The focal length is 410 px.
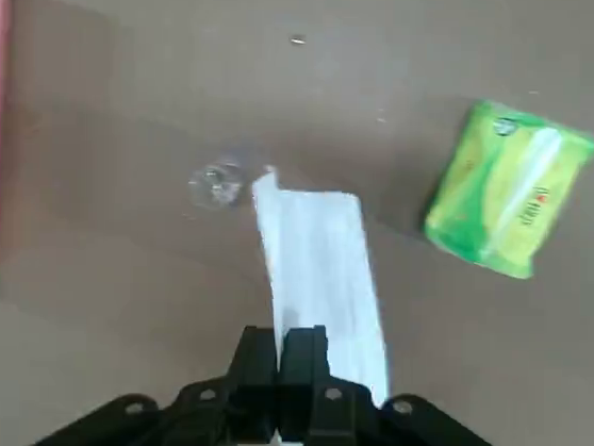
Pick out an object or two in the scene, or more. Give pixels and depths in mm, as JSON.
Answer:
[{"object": "green tissue pack", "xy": [511, 203], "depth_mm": 323}]

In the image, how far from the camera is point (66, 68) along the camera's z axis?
1.316ft

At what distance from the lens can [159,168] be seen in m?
0.418

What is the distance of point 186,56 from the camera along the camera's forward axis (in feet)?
1.264

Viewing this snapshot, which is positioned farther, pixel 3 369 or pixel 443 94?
pixel 3 369

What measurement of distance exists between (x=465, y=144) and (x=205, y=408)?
331 mm

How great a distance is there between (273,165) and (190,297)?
17.4 cm

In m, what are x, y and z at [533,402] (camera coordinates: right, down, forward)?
(0.261, 0.198, 0.443)

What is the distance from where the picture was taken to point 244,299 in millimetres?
447

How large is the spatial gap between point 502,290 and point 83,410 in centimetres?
51.0

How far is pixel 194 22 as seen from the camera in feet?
1.234

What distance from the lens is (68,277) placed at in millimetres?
464

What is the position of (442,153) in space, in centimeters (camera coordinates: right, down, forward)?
(13.7, -6.5, 38.2)

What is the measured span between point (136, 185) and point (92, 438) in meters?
0.366

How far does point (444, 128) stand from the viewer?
1.233ft

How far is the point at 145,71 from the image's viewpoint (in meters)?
0.393

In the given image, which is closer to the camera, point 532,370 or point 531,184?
point 531,184

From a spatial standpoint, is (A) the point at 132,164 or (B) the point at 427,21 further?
(A) the point at 132,164
